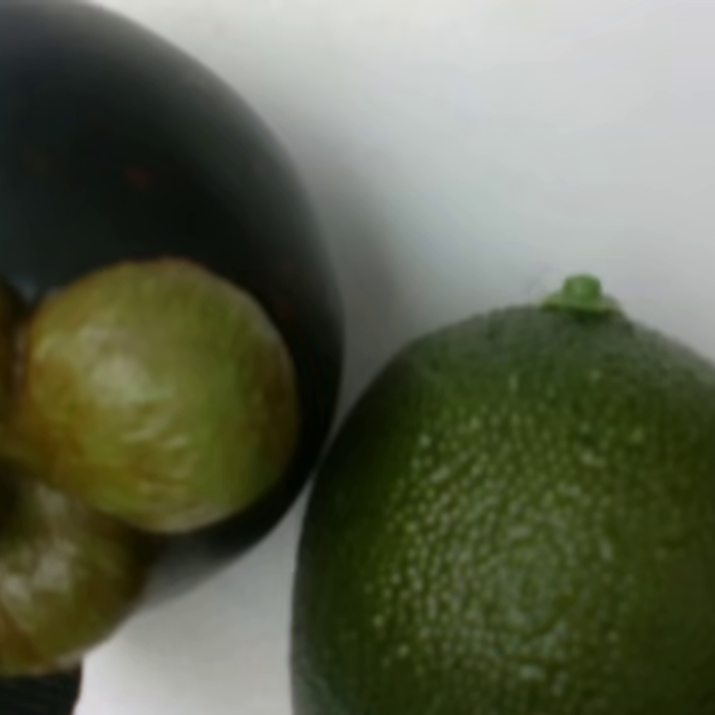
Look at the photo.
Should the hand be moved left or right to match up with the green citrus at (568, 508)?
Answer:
Right
